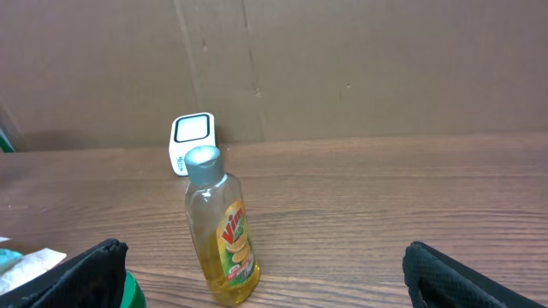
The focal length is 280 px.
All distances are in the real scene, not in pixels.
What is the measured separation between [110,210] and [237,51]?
0.388 meters

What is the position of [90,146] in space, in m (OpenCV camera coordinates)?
(-0.522, -0.017, 0.793)

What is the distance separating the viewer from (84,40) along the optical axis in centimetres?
64.5

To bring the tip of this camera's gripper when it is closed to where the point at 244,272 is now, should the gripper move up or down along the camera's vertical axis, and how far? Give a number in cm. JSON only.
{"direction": "down", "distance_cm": 8.3}

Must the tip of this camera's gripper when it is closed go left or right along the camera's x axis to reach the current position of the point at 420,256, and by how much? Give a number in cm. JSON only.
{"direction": "right", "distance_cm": 4.6}

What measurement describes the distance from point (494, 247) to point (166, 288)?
1.207 ft

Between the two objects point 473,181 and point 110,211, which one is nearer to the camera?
point 473,181

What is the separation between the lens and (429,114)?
21.93 inches

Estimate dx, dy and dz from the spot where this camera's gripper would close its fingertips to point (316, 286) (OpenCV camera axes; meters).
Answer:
(0.047, 0.105, 0.195)

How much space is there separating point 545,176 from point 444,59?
0.806ft

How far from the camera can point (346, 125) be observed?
60.3 cm

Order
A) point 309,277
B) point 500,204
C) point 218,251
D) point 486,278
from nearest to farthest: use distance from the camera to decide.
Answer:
point 486,278, point 218,251, point 309,277, point 500,204

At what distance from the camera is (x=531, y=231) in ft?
1.037

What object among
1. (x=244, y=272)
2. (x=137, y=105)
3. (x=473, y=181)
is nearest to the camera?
(x=244, y=272)

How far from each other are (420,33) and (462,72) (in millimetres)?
109

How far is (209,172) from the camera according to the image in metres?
0.232

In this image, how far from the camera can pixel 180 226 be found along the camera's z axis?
1.344 feet

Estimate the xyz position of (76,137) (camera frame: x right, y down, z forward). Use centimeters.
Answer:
(-55.9, -4.4, 78.9)

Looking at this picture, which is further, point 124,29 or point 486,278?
point 124,29

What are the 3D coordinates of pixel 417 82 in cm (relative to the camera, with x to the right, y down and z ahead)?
(28.2, -13.6, 53.5)

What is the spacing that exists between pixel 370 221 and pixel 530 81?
0.420 metres

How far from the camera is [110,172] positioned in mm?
615

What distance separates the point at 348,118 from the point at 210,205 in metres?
0.434

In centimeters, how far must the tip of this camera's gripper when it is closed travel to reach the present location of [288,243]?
26.9

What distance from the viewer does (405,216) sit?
0.365 m

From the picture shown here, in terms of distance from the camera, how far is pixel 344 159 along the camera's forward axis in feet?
1.737

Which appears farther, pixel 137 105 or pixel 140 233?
pixel 137 105
